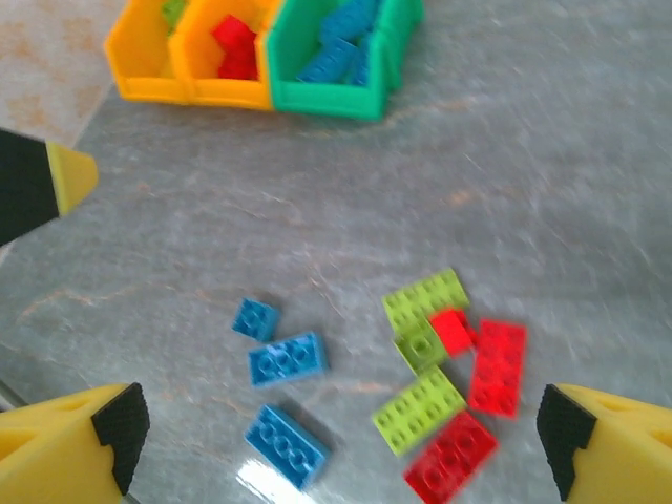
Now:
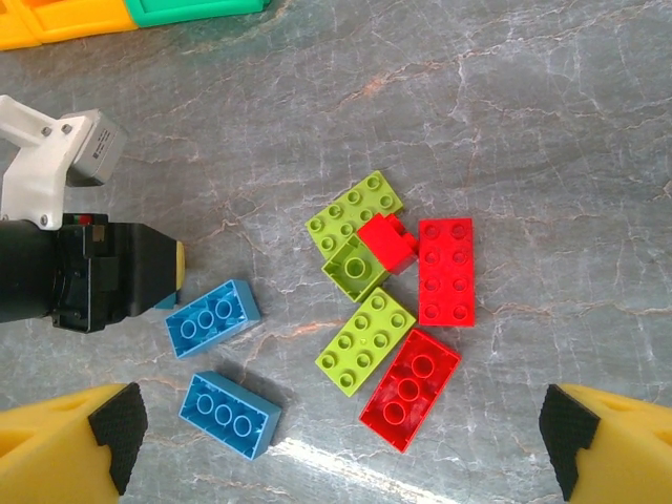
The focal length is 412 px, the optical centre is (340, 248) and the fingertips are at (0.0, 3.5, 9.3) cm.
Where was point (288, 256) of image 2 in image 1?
[361, 322]
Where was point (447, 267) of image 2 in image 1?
[500, 364]
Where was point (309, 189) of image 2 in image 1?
[389, 270]
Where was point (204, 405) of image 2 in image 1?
[265, 433]
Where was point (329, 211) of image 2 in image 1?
[404, 293]
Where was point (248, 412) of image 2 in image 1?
[303, 448]
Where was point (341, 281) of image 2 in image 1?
[406, 355]
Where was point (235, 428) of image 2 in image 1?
[290, 460]
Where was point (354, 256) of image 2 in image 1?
[420, 336]
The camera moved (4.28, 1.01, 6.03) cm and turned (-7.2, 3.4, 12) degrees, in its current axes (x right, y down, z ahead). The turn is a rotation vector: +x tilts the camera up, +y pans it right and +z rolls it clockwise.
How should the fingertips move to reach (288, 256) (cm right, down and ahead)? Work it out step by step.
In image 1: (361, 322)
Lens distortion: small
Corrected for the turn = (361, 322) rotated by (7.2, -3.4, -12) degrees = (346, 266)
Disparity in x = 346 - 288 = 58 px
Pixels from centre = 346 - 340 = 6 px
Depth = (focal length × move right - pixels from centre × move ahead) / disparity = (412 × 4.28 - 6 × 6.03) / 58 = (1763.36 - 36.18) / 58 = 1727.18 / 58 = 29.8 cm
Right of the camera = (x - centre x) × depth / focal length = (288 - 340) × 29.8 / 412 = -3.8 cm
Down from the camera = (y - centre y) × depth / focal length = (256 - 248) × 29.8 / 412 = 0.6 cm
Offset = (right, down, depth) - fingertips = (-3.8, 0.6, 29.8) - (0.0, 3.5, 9.3) = (-3.8, -2.9, 20.5) cm
Is that point where the fingertips would close? no
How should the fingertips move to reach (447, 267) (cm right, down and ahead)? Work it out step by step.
In image 1: (500, 364)
Lens distortion: small
Corrected for the turn = (500, 364) rotated by (7.2, -3.4, -12) degrees = (484, 277)
Disparity in x = 484 - 447 = 37 px
Pixels from centre = 484 - 340 = 144 px
Depth = (focal length × move right - pixels from centre × move ahead) / disparity = (412 × 4.28 - 144 × 6.03) / 37 = (1763.36 - 868.32) / 37 = 895.04 / 37 = 24.2 cm
Right of the camera = (x - centre x) × depth / focal length = (447 - 340) × 24.2 / 412 = 6.3 cm
Down from the camera = (y - centre y) × depth / focal length = (267 - 248) × 24.2 / 412 = 1.1 cm
Offset = (right, down, depth) - fingertips = (6.3, 1.1, 24.2) - (0.0, 3.5, 9.3) = (6.3, -2.4, 14.9) cm
Is that point where the fingertips would close? no
